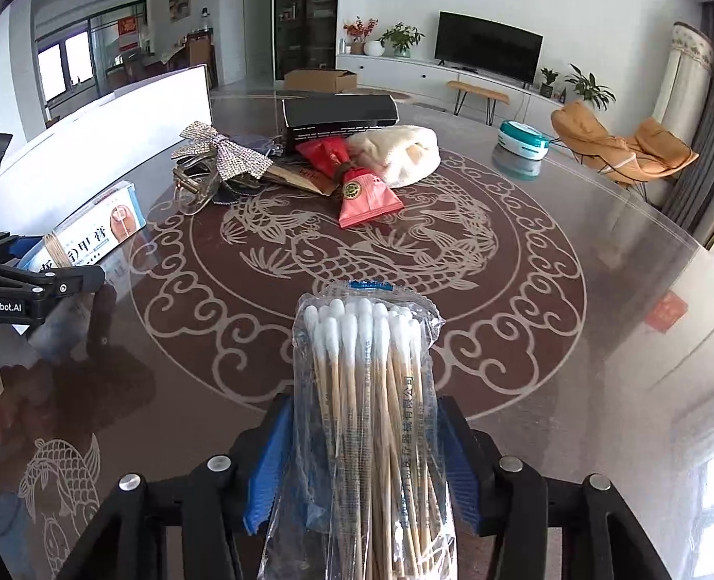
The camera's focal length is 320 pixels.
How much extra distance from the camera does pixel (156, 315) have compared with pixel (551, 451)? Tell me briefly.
Just about 5 cm.
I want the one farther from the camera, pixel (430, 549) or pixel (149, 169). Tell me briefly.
Probably pixel (149, 169).
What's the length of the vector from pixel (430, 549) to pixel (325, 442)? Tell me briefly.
5 cm
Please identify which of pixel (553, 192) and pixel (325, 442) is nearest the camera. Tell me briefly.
Pixel (325, 442) is in front.
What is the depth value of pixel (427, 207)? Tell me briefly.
Close to 24 cm.
